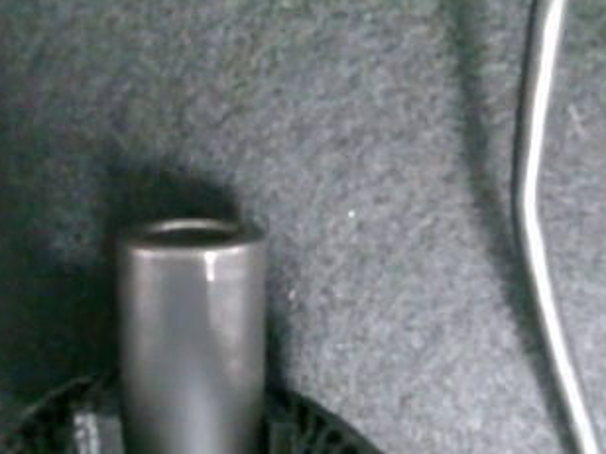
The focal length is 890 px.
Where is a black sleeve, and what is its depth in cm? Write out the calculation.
Position in the image: (187, 335)
Endpoints: (121, 371), (266, 371)
Size in pixels = 266 - 121 = 145 px
Physical size ~ 1.9 cm
Depth = focal length * physical size / size in pixels = 890 * 1.9 / 145 = 11.7 cm
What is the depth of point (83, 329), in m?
0.125
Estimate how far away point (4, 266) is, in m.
0.123
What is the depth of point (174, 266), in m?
0.106
